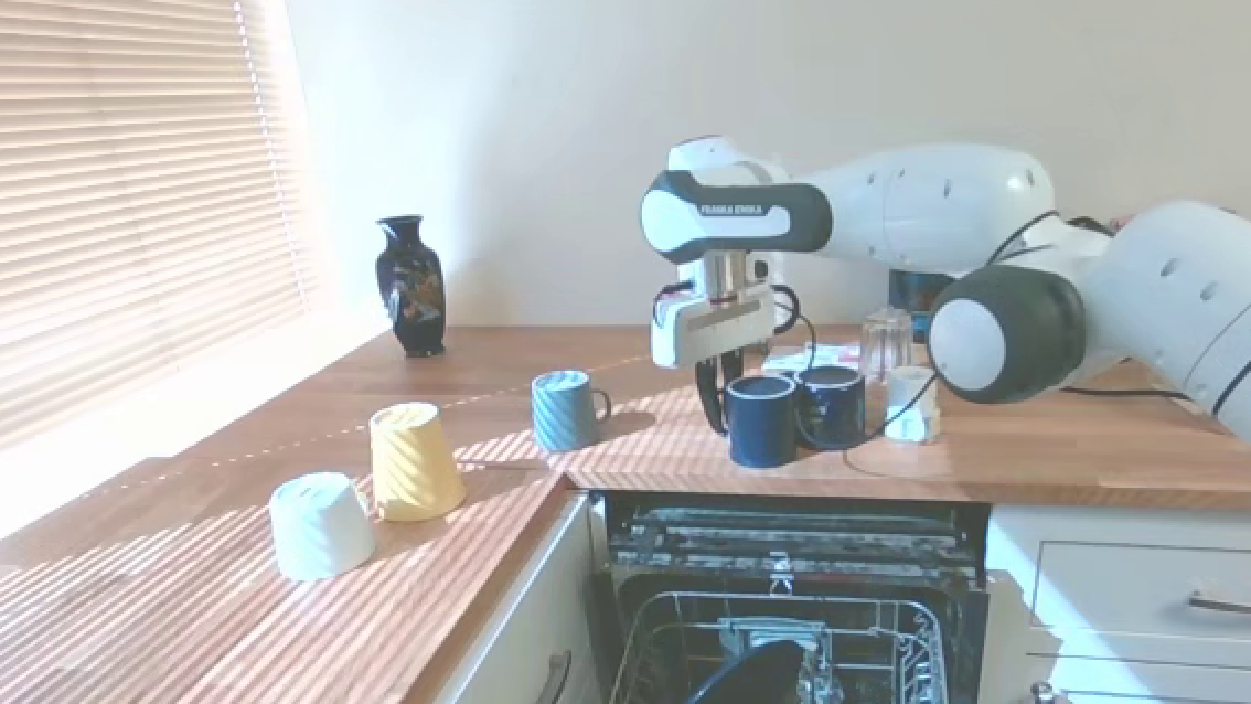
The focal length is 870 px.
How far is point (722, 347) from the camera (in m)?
1.083
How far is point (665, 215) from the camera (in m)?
0.899
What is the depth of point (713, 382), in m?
1.091
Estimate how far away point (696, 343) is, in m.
1.048
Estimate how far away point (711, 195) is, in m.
0.855
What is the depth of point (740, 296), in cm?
109.0
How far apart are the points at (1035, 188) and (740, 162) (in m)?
0.372
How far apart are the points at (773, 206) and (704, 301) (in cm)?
25.9
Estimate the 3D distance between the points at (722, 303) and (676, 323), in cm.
7.4
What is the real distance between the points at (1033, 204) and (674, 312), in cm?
43.9
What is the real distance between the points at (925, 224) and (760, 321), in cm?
43.0
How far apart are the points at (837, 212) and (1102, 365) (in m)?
0.252
